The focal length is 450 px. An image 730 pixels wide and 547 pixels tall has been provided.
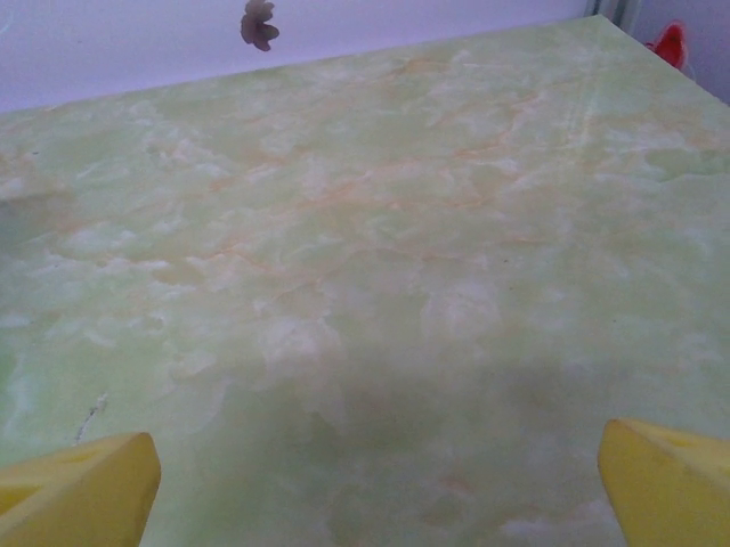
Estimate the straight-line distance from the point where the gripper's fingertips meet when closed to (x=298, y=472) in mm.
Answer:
75

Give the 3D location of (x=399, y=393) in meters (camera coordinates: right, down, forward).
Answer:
(0.012, 0.046, 0.171)

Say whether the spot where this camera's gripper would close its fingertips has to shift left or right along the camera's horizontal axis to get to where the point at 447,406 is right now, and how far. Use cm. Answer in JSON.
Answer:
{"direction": "right", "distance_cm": 2.8}

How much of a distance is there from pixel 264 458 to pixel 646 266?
0.598ft

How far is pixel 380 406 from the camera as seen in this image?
0.168 metres

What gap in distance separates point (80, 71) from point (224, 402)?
1.211 ft

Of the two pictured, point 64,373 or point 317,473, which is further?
point 64,373

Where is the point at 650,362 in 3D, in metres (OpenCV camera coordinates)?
(0.109, 0.034, 0.169)

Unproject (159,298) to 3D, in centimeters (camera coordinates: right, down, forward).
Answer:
(-10.2, 1.2, 21.5)

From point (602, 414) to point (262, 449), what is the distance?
0.405 feet

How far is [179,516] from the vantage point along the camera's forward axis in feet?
0.488

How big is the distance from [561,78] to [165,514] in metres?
0.348

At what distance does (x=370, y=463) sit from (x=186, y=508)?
0.064 meters

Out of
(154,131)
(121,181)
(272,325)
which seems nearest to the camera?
(272,325)

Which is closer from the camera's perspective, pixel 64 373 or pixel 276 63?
pixel 64 373

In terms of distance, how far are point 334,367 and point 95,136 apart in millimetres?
276

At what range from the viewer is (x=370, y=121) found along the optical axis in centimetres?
30.2

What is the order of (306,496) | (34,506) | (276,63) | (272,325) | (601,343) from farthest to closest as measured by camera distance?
(276,63), (272,325), (601,343), (306,496), (34,506)

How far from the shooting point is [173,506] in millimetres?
151

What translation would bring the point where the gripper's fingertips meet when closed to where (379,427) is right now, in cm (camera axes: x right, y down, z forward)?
(0.2, 2.0, 7.0)

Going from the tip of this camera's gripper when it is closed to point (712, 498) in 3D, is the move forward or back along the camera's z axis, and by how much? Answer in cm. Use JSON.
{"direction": "back", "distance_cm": 2.9}

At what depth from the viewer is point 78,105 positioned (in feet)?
1.186

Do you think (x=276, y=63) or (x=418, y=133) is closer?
(x=418, y=133)

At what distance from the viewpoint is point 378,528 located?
141 millimetres

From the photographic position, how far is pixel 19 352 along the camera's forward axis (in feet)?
0.659

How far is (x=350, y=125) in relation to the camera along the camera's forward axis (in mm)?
300

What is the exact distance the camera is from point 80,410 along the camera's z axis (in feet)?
0.585
